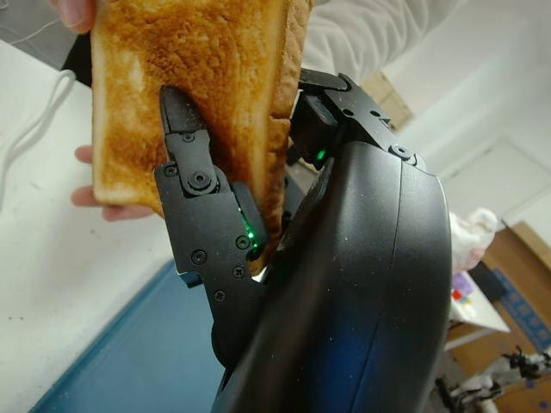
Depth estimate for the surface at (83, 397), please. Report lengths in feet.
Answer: 0.6 ft.
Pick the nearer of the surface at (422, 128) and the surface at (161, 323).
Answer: The surface at (161, 323).
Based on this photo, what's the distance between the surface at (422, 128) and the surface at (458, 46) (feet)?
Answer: 2.8 ft.
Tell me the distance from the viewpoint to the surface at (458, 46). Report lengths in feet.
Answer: 8.4 ft.
